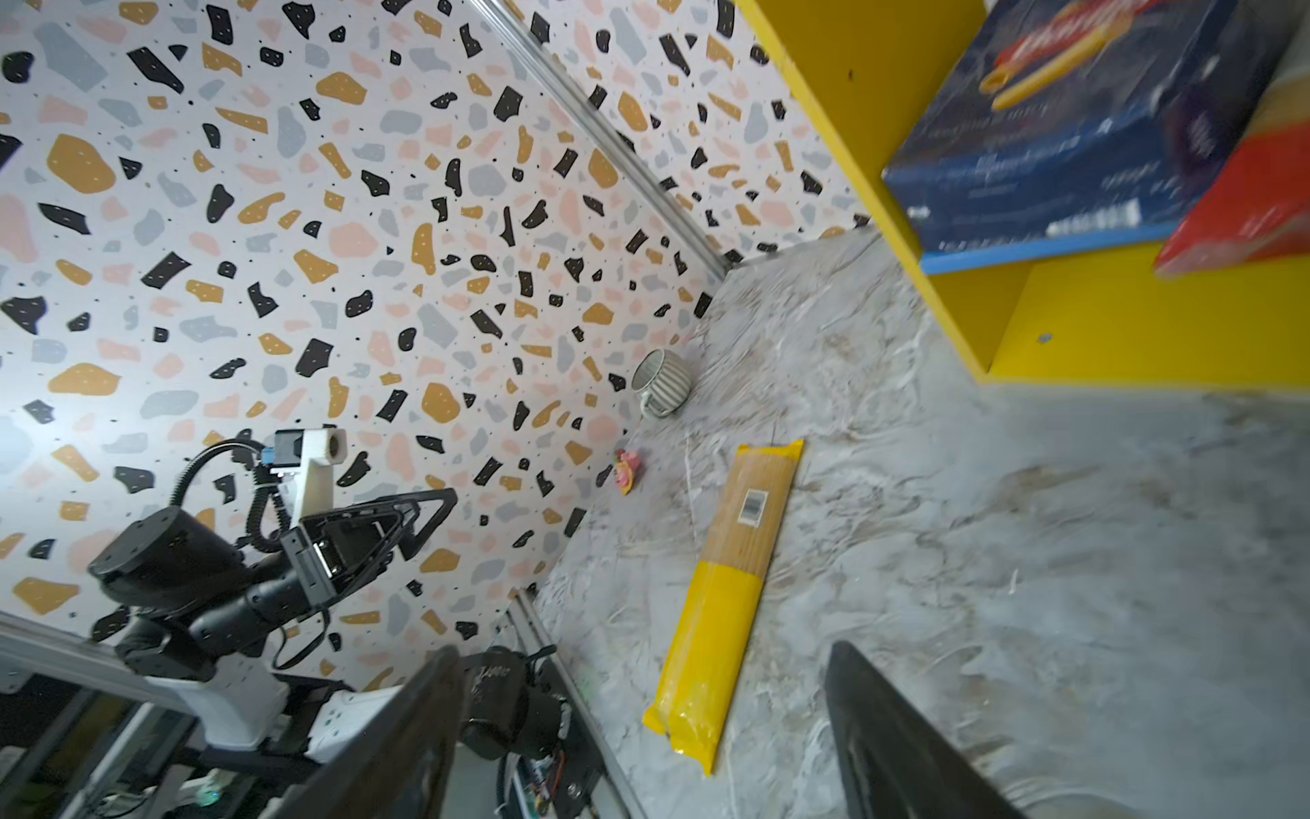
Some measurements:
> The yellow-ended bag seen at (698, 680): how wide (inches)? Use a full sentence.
In reality, the yellow-ended bag seen at (698, 680) is 2.8 inches wide.
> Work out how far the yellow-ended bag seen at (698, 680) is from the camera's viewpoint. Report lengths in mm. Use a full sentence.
The distance between the lens and the yellow-ended bag seen at (698, 680) is 426 millimetres.
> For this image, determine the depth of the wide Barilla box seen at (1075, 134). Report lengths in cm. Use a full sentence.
Along the camera's viewing axis, the wide Barilla box seen at (1075, 134) is 21.6 centimetres out.
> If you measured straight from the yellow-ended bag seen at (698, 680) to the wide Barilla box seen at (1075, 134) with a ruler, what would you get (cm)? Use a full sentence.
The straight-line distance between the yellow-ended bag seen at (698, 680) and the wide Barilla box seen at (1075, 134) is 44.2 centimetres.
